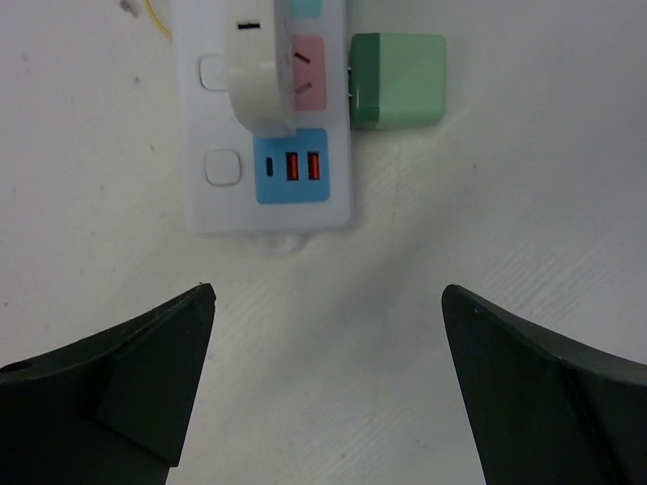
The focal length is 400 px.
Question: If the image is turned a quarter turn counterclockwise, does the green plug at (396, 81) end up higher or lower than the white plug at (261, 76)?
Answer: higher

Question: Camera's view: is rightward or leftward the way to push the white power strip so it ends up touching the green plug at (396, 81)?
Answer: rightward

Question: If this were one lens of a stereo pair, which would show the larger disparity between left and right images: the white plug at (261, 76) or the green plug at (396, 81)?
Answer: the white plug

